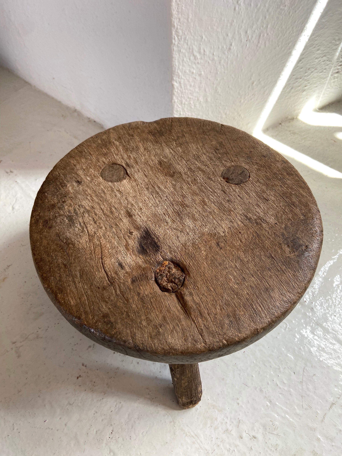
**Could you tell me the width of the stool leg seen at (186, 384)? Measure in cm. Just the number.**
3.8

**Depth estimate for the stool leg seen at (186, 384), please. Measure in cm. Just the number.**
69.8

